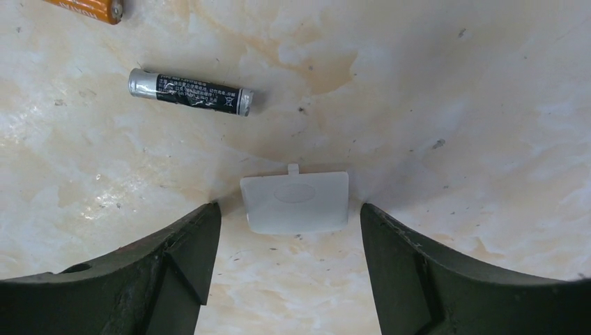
Were the orange battery @ [105, 15] swapped with the dark battery @ [196, 93], would the orange battery @ [105, 15] move toward the right side of the frame?
a) no
b) yes
-> b)
To set a block down between the orange battery @ [105, 15] and the dark battery @ [196, 93] in the image, which side of the orange battery @ [105, 15] should it go on, right or left?
a) right
b) left
-> a)
